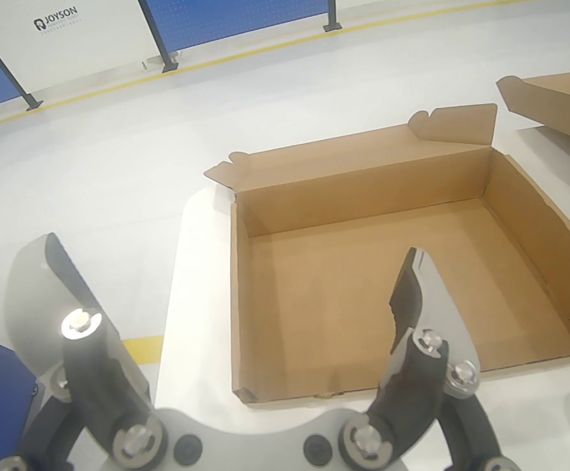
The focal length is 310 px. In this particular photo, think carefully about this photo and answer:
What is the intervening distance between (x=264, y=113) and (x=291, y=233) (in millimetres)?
1832

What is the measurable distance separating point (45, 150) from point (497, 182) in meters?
2.922

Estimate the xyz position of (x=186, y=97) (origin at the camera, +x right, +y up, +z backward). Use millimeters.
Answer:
(-788, 1110, -2388)

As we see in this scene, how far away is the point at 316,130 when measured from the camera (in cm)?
182.8

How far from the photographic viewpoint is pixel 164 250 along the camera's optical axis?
1.433 metres

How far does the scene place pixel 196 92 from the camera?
2.400 metres

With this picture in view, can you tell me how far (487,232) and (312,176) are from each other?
0.698ft

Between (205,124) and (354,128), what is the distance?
995 millimetres

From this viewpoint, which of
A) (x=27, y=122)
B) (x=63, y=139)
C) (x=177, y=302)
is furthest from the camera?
(x=27, y=122)

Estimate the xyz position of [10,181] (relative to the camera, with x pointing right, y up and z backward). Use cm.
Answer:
(-203.1, 40.2, -203.9)

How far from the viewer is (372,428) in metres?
0.065

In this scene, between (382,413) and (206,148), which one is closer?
(382,413)

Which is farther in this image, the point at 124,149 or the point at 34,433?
the point at 124,149

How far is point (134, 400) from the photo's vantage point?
0.070 meters

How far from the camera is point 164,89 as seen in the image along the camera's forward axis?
8.352 ft

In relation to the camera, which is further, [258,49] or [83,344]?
[258,49]

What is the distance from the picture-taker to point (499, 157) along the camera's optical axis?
358 millimetres

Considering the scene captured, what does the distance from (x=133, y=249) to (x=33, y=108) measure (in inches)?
104.06

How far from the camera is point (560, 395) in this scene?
10.19 inches

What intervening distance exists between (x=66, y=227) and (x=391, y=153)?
1847 mm

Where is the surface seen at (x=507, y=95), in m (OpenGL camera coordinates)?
(0.366, 0.230, -0.515)

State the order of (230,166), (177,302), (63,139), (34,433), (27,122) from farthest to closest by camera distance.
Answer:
(27,122) → (63,139) → (230,166) → (177,302) → (34,433)

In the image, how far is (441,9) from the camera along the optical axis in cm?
264.4
